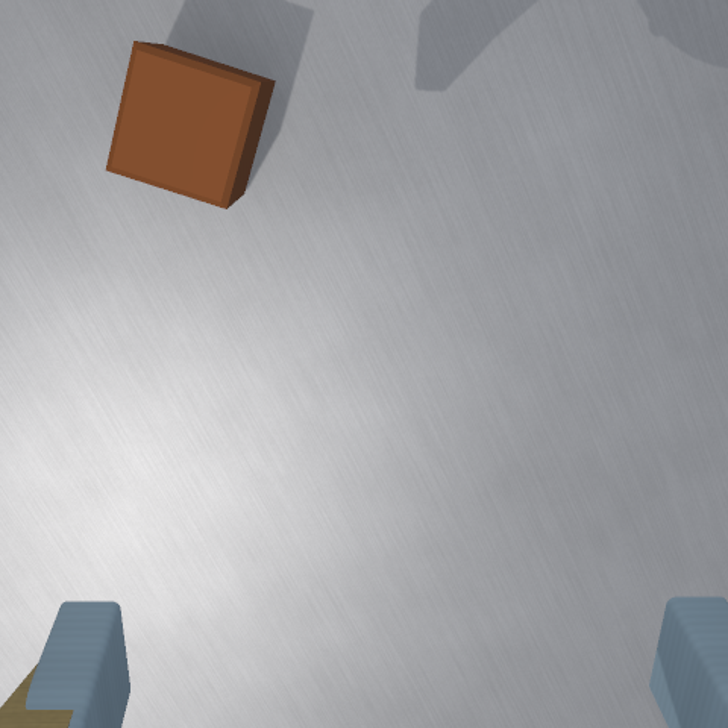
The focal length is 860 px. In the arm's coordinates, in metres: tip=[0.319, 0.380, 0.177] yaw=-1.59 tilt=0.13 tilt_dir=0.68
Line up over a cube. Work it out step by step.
Cube: at (188, 123)
Where the gripper would land: (389, 349)
Offset right in the image ~ -0.044 m
Offset up in the image ~ 0.059 m
Image right, in the arm's axes = (cos(yaw), sin(yaw)) = (cos(-1.59), sin(-1.59)) = (-0.019, -1.000)
Image up, in the arm's axes = (-sin(yaw), cos(yaw)) = (1.000, -0.019)
Move = offset right * image right + offset up * image up = -0.044 * (-0.019, -1.000) + 0.059 * (1.000, -0.019) = (0.060, 0.043) m
Goal = tip + move = (0.319, 0.380) + (0.060, 0.043) = (0.379, 0.423) m
Length of the move = sqrt(0.060**2 + 0.043**2) = 0.074 m
Already lined up (within 0.02 m)? 0.074 >= 0.02, so no
